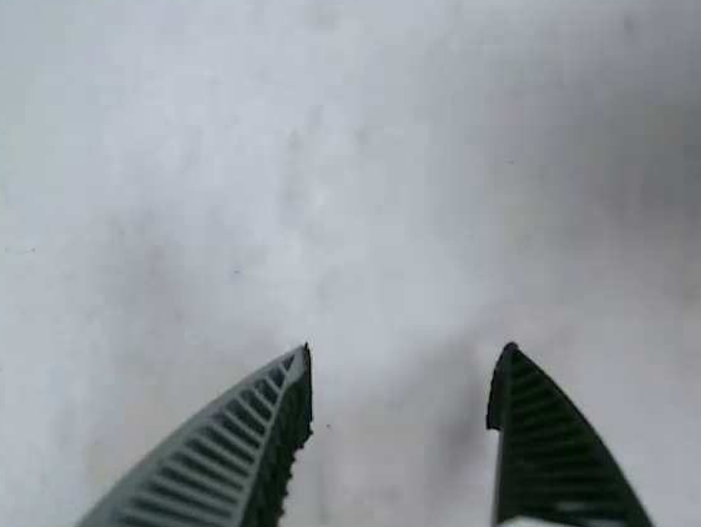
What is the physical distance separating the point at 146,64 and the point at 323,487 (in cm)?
15.2

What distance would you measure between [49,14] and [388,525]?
0.220 meters

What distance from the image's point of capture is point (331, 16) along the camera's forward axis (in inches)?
6.82

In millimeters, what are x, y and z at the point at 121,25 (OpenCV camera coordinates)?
(-83, -86, 205)

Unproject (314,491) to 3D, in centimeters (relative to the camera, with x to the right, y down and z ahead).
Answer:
(-0.9, 6.0, 14.9)

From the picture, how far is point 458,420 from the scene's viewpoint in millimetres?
138

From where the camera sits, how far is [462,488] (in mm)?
138

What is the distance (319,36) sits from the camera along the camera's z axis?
17.3 cm

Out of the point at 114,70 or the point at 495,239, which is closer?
the point at 495,239

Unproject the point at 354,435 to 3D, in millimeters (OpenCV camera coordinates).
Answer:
(1, 44, 145)

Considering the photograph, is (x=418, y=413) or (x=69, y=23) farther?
(x=69, y=23)

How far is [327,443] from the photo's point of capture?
0.480 ft

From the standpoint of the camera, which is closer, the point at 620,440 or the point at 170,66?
the point at 620,440

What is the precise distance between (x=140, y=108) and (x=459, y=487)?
0.157 m

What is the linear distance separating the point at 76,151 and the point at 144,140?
0.096 feet

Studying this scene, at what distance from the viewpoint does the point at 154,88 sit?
194 millimetres

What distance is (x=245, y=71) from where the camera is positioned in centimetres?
18.1

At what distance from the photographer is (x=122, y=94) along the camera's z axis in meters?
0.199

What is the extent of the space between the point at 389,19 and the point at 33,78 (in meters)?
0.142

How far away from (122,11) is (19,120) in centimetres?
5.8

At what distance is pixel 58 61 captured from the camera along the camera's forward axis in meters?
0.213
